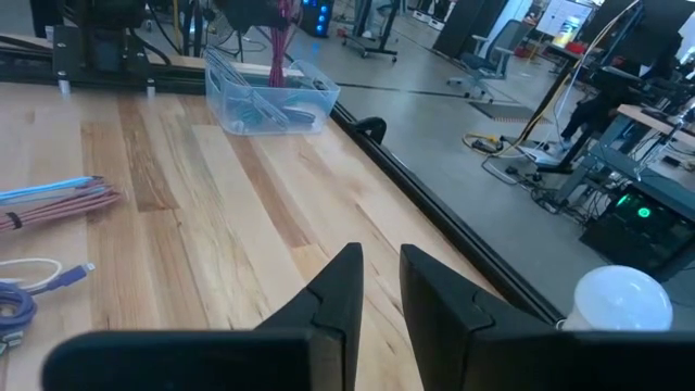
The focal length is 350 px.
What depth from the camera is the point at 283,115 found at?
1.835 feet

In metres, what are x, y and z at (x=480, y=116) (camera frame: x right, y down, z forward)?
(1.566, -0.952, 4.140)

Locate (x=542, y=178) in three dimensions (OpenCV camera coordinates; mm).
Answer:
(1698, -166, 3057)

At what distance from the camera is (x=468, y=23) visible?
520.3cm

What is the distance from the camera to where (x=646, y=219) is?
220.4cm

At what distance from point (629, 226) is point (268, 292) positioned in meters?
2.730

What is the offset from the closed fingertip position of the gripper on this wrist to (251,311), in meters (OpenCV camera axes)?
(-0.095, 0.081, 0.199)

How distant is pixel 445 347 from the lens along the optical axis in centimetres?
7.0

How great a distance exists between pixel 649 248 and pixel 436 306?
9.357ft

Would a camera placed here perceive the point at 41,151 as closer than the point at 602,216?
Yes

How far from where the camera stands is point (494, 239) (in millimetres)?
2168

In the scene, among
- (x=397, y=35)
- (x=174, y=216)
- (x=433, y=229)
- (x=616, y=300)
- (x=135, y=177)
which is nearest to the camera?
(x=616, y=300)

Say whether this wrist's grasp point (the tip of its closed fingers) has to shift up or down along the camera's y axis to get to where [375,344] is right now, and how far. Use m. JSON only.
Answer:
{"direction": "down", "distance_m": 0.115}

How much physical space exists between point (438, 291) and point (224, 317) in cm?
26.7

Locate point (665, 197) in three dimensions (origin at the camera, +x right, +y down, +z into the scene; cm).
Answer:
(191.9, -0.4, 211.4)

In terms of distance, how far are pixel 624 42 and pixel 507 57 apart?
2.334 meters

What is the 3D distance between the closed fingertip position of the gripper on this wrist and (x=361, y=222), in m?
0.348

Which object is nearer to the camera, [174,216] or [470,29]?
[174,216]

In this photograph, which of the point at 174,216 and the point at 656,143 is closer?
the point at 174,216

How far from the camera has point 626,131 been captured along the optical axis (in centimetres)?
253.7

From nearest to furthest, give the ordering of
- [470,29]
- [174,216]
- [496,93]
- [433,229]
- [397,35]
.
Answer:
[174,216] < [433,229] < [496,93] < [470,29] < [397,35]

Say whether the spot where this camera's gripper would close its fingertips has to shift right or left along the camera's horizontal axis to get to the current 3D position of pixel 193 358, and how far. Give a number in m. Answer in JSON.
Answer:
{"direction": "left", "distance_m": 0.026}

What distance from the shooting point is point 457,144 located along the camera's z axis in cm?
326.3

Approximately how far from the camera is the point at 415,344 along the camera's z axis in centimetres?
8.9

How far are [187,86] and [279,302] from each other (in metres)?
0.439

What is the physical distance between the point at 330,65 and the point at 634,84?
2.804 meters

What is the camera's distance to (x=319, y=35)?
15.855 ft
